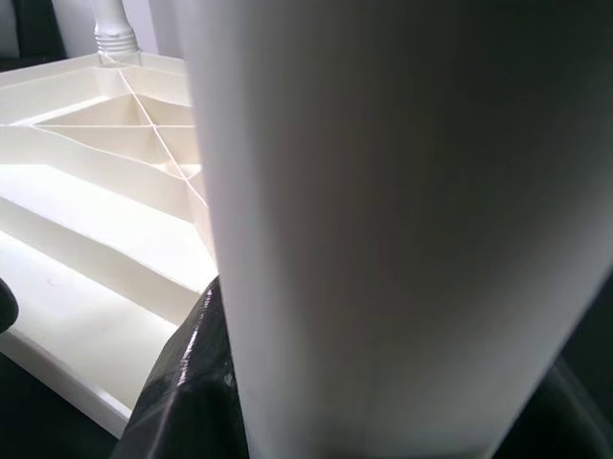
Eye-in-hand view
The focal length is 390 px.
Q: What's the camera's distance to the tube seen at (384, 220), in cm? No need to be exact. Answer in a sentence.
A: Along the camera's viewing axis, the tube seen at (384, 220) is 5 cm out.
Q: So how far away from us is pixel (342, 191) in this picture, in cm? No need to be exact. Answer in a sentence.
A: In camera coordinates, pixel (342, 191) has a depth of 4 cm.
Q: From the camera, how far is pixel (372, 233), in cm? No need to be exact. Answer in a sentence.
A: The distance from the camera to pixel (372, 233) is 5 cm.
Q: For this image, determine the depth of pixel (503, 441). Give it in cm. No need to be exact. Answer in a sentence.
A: Relative to the camera, pixel (503, 441) sits at a depth of 6 cm.
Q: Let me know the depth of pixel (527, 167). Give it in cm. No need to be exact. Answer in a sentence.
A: Looking through the camera, pixel (527, 167) is about 4 cm away.
